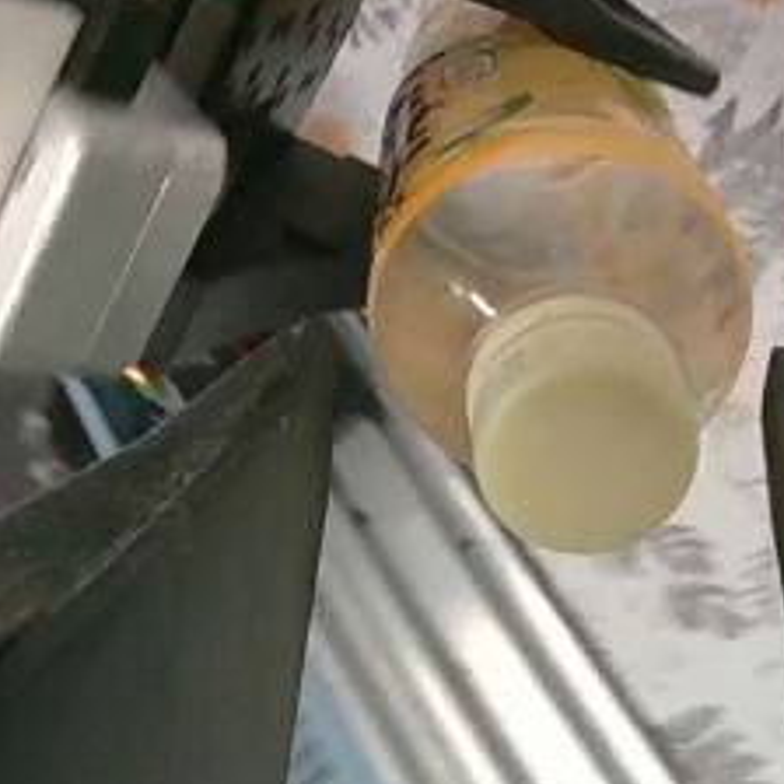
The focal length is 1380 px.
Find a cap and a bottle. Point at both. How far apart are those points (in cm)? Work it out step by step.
Cap: at (575, 386), depth ~ 17.6 cm
Bottle: at (561, 271), depth ~ 20.8 cm
Difference in the image plane ~ 1.3 cm
Depth difference = 20.8 - 17.6 = 3.2 cm
Distance = sqrt(difference in the image plane**2 + depth difference**2) = sqrt(1.3**2 + 3.2**2) = 3.5 cm
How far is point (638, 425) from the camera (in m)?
0.18
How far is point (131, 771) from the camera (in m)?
0.08
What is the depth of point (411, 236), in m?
0.21
